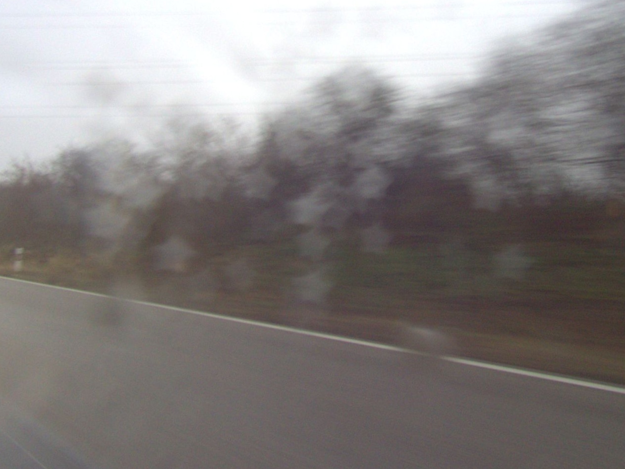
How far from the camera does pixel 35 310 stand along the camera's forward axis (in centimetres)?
1026

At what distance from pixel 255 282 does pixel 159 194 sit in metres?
8.48

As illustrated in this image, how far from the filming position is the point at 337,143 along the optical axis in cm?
1357

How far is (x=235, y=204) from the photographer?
54.9 feet

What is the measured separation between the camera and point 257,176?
15638mm

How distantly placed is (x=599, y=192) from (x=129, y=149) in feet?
74.4

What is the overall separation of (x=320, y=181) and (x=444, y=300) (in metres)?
5.68

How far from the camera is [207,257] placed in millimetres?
16086

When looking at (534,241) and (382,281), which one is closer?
(534,241)

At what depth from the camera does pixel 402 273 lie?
405 inches

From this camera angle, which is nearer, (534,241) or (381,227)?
(534,241)

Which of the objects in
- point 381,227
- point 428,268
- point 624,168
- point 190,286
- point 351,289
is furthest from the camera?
point 190,286

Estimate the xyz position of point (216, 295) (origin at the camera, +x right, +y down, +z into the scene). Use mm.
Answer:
(-2381, 1486, 12561)

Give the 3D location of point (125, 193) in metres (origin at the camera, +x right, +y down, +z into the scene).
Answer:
(-8.43, -1.83, 22.93)

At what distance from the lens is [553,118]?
9467mm

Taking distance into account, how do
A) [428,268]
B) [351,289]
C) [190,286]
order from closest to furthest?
[428,268], [351,289], [190,286]

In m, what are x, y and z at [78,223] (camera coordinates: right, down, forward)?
(-12.19, -0.56, 26.59)

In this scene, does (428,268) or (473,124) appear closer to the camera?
(428,268)

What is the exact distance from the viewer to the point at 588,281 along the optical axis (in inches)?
311

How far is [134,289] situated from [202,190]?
6779 mm

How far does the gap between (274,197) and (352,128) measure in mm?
3445

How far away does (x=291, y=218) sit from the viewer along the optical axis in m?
16.2

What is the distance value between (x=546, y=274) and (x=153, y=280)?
38.6ft
